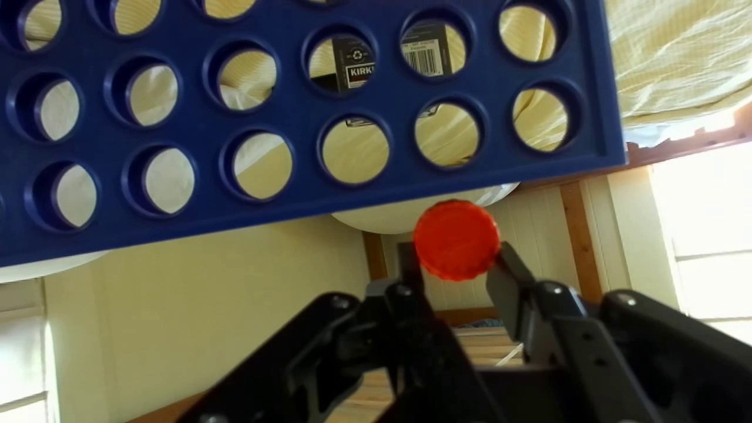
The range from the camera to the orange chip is 6.1 inches.
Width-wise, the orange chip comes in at 1.2 inches.
